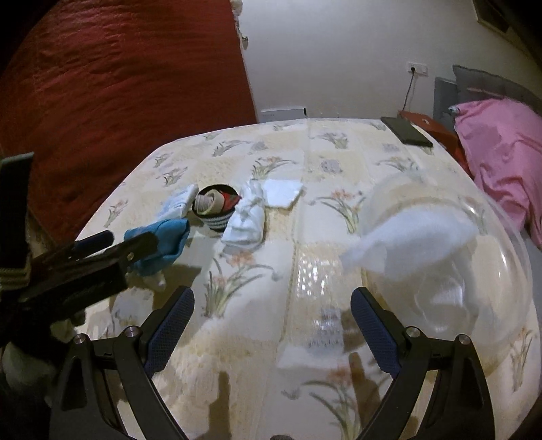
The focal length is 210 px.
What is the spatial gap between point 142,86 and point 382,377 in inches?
41.90

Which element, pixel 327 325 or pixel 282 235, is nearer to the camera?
pixel 327 325

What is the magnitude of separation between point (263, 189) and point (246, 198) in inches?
2.02

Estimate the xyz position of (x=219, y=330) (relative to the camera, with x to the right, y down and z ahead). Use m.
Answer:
(-0.045, 0.087, 0.161)

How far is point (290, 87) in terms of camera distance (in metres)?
1.440

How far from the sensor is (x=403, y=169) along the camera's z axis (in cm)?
27.4

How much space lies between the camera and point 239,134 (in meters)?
0.463

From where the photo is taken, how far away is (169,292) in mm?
195

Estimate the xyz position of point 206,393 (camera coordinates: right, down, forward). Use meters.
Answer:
(-0.052, 0.130, 0.122)

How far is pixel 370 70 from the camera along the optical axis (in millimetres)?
1118

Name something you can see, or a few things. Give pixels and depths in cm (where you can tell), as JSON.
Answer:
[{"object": "dark phone", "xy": [406, 135], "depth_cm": 34.0}, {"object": "white soft cloth", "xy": [413, 244], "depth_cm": 11.3}, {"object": "big clear plastic bowl", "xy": [474, 304]}]

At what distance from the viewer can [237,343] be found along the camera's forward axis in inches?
5.96

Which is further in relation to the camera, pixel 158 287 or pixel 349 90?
pixel 349 90

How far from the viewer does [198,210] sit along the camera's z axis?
0.244 meters

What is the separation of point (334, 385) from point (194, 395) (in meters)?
0.110

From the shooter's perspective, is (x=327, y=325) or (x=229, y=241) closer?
(x=327, y=325)

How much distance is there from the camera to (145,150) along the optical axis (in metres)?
0.701

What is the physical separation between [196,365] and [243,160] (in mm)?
325
